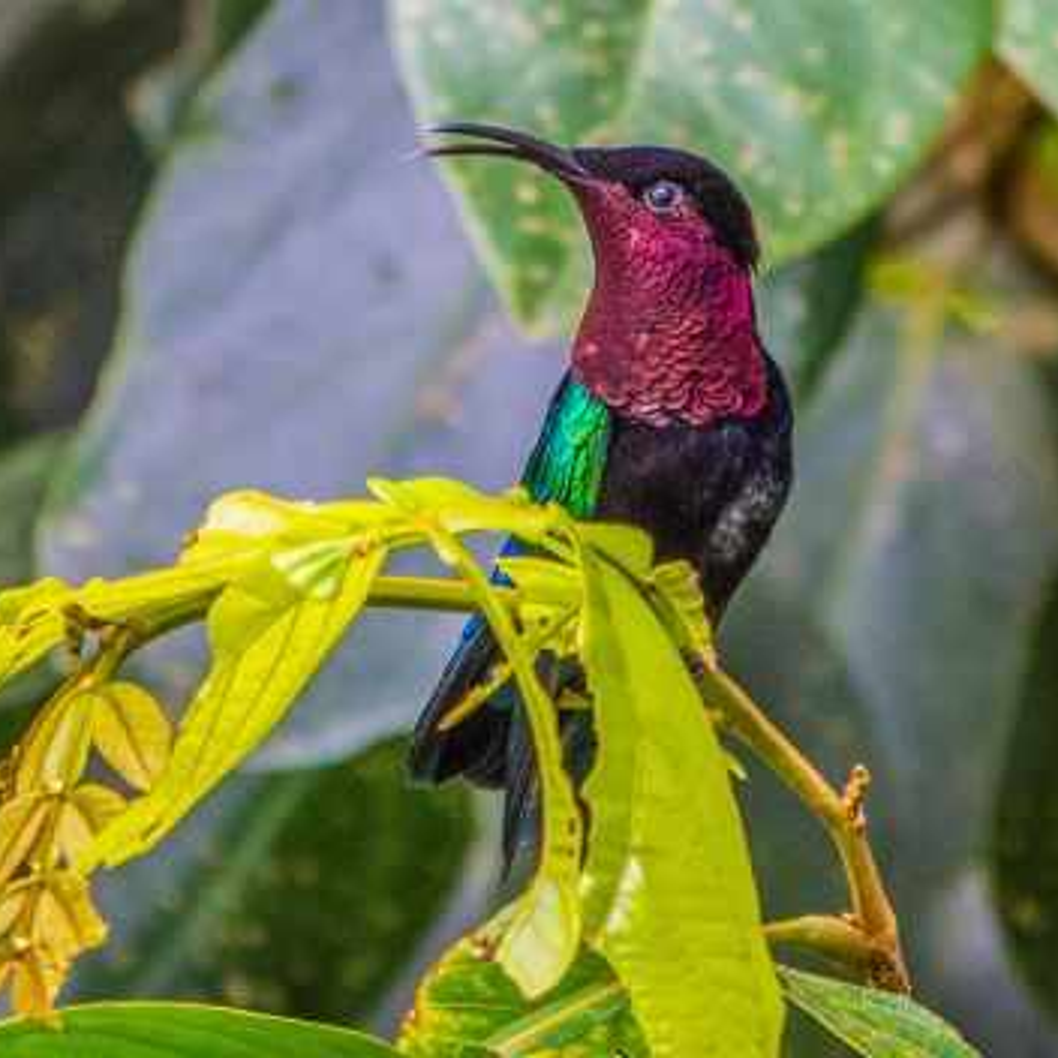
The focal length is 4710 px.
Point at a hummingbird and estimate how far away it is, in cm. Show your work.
Position in the image: (632, 425)
Edge pixels: (506, 864), (698, 160)
Apparent size = √((698 − 506)² + (864 − 160)²) = 730 px
Physical size ≈ 9.0 cm
Distance from the camera = focal length × physical size ÷ apparent size = 4710 × 9.0 ÷ 730 = 58.1 cm
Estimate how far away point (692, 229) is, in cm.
58.7
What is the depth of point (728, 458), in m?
0.58
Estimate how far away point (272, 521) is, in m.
0.56
